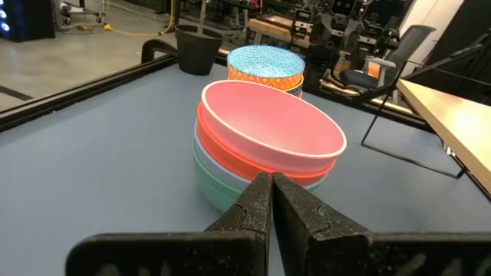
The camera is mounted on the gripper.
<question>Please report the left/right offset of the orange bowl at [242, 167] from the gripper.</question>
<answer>1.4 centimetres to the left</answer>
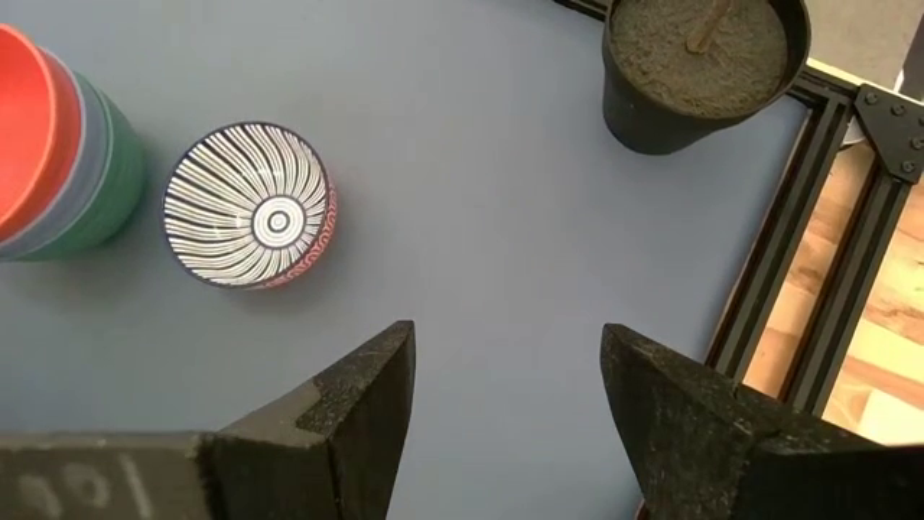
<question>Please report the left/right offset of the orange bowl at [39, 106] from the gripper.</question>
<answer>28.5 centimetres to the left</answer>
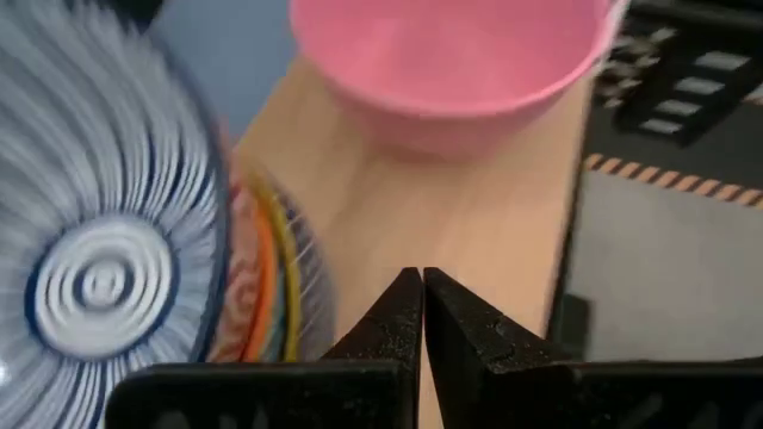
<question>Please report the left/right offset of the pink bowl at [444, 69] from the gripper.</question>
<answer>2.5 centimetres to the right</answer>
